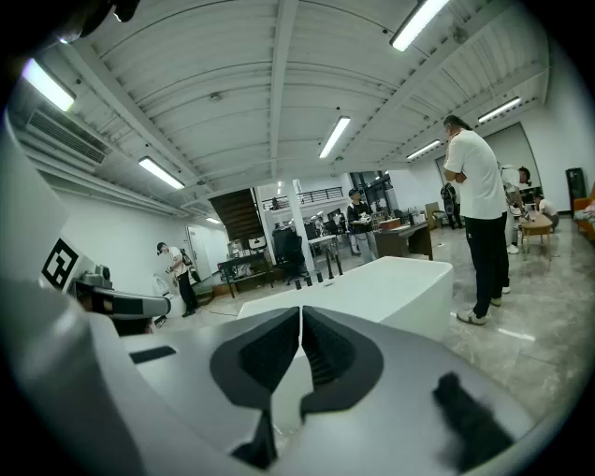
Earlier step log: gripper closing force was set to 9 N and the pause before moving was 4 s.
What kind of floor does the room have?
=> Shiny, marble-look tiles
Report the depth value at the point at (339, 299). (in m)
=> Looks like 0.85 metres.
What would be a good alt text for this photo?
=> A fisheye view past a gripper's jaws shows several people in a bright workshop-like room.
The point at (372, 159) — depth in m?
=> Estimated at 4.05 metres.
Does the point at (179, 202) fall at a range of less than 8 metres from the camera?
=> yes
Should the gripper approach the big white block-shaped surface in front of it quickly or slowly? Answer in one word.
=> Slowly
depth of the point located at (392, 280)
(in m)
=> I'd say 0.86 metres.
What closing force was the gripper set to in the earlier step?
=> 9 N
